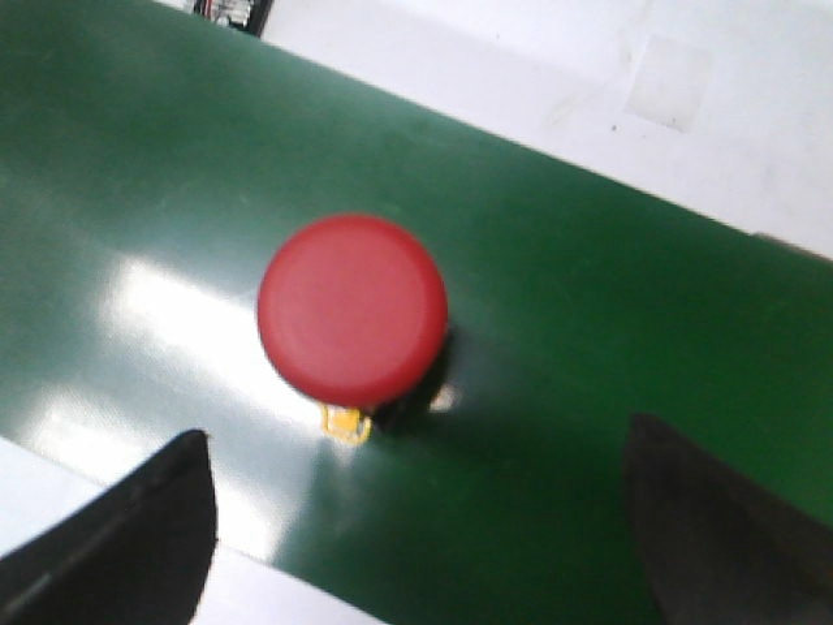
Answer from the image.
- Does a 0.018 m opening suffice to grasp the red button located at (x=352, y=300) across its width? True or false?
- False.
